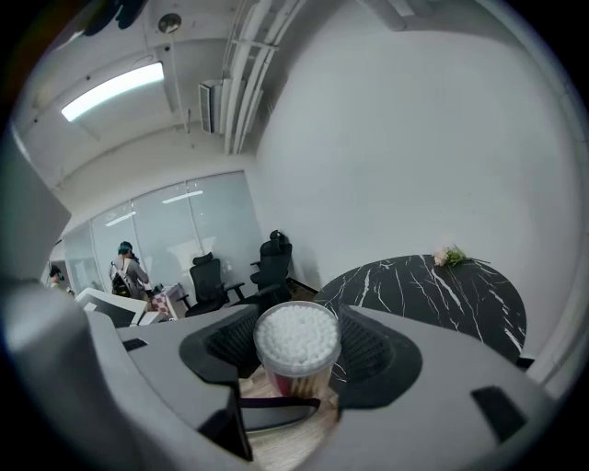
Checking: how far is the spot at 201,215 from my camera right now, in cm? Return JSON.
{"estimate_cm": 220.0}
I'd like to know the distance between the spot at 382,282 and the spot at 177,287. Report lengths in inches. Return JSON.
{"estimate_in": 110.1}
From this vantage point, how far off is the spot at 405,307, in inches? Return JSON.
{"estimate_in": 14.8}
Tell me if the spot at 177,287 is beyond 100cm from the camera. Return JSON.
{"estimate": true}
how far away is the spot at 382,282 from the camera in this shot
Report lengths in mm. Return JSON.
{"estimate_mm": 571}
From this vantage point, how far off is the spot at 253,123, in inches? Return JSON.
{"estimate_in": 89.1}
